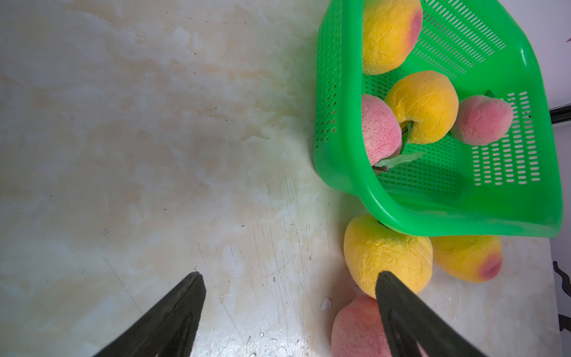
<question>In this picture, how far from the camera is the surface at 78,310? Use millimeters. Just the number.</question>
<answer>125</answer>
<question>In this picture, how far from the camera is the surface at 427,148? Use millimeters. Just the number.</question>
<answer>304</answer>
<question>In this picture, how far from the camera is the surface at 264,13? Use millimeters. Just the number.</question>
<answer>212</answer>
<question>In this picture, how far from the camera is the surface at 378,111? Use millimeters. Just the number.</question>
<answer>162</answer>
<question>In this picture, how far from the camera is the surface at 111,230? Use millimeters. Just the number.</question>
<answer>136</answer>
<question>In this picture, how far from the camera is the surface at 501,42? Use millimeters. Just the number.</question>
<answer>285</answer>
